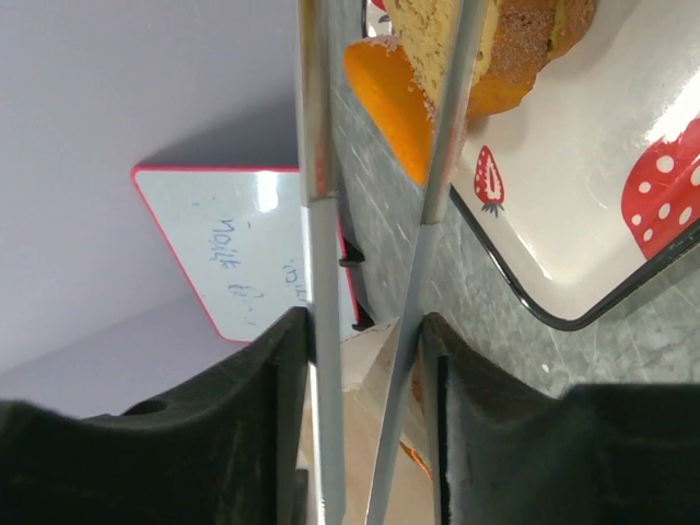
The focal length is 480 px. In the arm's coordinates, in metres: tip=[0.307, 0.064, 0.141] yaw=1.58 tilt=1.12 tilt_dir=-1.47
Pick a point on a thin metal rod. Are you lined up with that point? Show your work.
Thin metal rod: pixel (322, 409)
Where the gripper would land if lowered vertically: (672, 190)
Gap right in the picture: about 0.017 m, after correcting for the viewing angle (in raw pixels, the point is left of the landing spot)
Gap up in the picture: about -0.009 m
Picture right, in the arm's axes = (cos(yaw), sin(yaw)) = (cos(1.58), sin(1.58)) = (-0.009, 1.000)
Picture up, in the arm's axes = (-sin(yaw), cos(yaw)) = (-1.000, -0.009)
Move = gap right * picture right + gap up * picture up = 0.017 * (-0.009, 1.000) + (-0.009) * (-1.000, -0.009) = (0.009, 0.017) m
Target = tip + move = (0.307, 0.064) + (0.009, 0.017) = (0.316, 0.081) m
Length of the move = sqrt(0.009^2 + 0.017^2) = 0.019 m
Lined up (within 0.02 m)? 0.019 < 0.02, so yes
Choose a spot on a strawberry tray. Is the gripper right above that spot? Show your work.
Strawberry tray: pixel (683, 112)
Where the gripper would land if lowered vertically: (672, 190)
Gap right in the picture: about -0.013 m, after correcting for the viewing angle (in raw pixels, the point is right of the landing spot)
Gap up in the picture: about 0.027 m
Picture right, in the arm's axes = (cos(yaw), sin(yaw)) = (cos(1.58), sin(1.58)) = (-0.009, 1.000)
Picture up, in the arm's axes = (-sin(yaw), cos(yaw)) = (-1.000, -0.009)
Move = gap right * picture right + gap up * picture up = -0.013 * (-0.009, 1.000) + 0.027 * (-1.000, -0.009) = (-0.027, -0.013) m
Target = tip + move = (0.307, 0.064) + (-0.027, -0.013) = (0.280, 0.051) m
Length of the move = sqrt((-0.027)^2 + (-0.013)^2) = 0.030 m
Lined up (within 0.02 m)? 0.030 >= 0.02, so no
